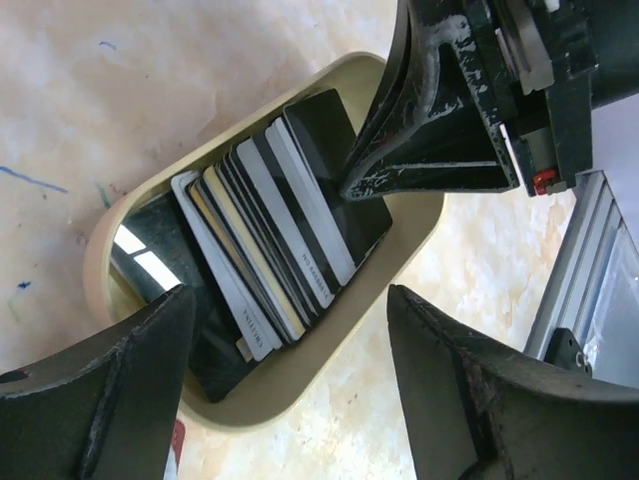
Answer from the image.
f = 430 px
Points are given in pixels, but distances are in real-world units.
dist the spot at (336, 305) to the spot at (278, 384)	0.050 m
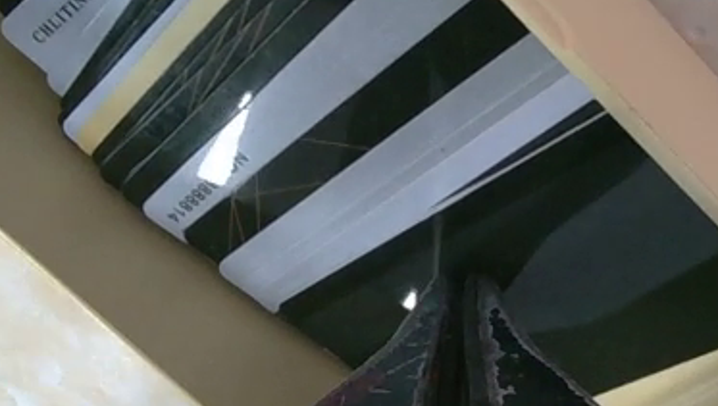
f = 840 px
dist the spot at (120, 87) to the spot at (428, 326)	0.074 m
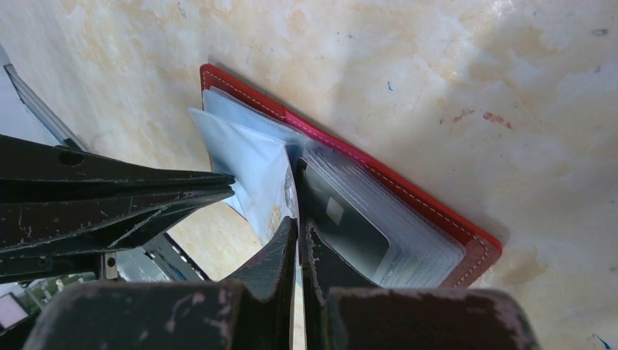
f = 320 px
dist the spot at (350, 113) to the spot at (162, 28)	0.131 m
